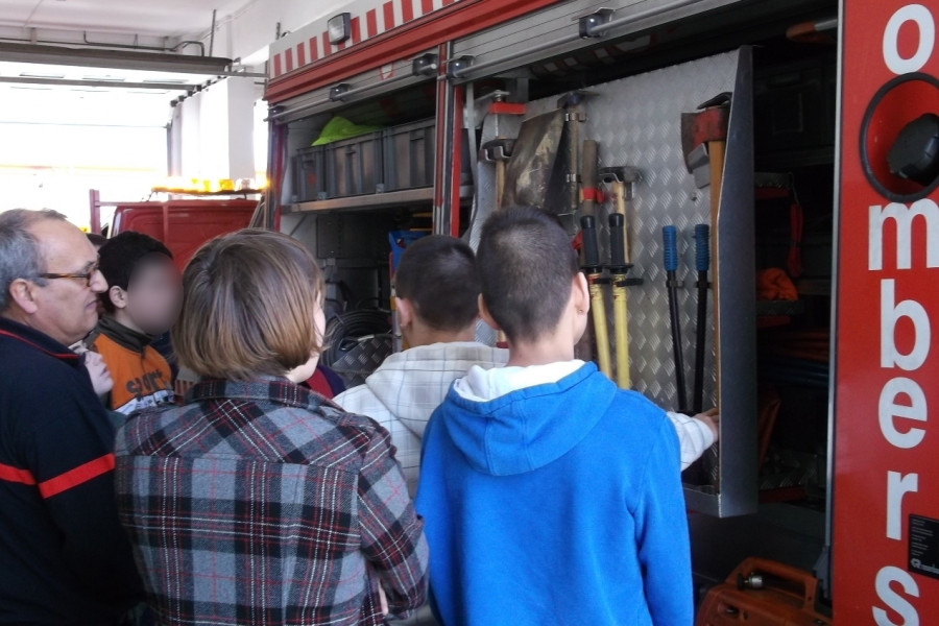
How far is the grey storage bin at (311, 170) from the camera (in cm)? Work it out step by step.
Opposite edges: (308, 147), (309, 201)
Actual size ~ 28.8 cm
Apparent size = sqrt((309 - 308)**2 + (201 - 147)**2) = 54 px
Focal length ~ 950 px
Depth = focal length * actual size / apparent size = 950 * 28.8 / 54 = 506.7 cm
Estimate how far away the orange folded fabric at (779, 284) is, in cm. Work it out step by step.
Opposite edges: (756, 289), (797, 289)
Actual size ~ 11.3 cm
Apparent size = 797 - 756 = 41 px
Depth = focal length * actual size / apparent size = 950 * 11.3 / 41 = 261.8 cm
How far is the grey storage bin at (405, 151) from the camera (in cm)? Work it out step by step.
Opposite edges: (409, 123), (409, 189)
Actual size ~ 29.4 cm
Apparent size = 189 - 123 = 66 px
Depth = focal length * actual size / apparent size = 950 * 29.4 / 66 = 423.2 cm
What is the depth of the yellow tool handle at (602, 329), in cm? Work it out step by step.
Opposite edges: (595, 282), (607, 377)
Actual size ~ 29.1 cm
Apparent size = sqrt((607 - 595)**2 + (377 - 282)**2) = 96 px
Depth = focal length * actual size / apparent size = 950 * 29.1 / 96 = 288.0 cm
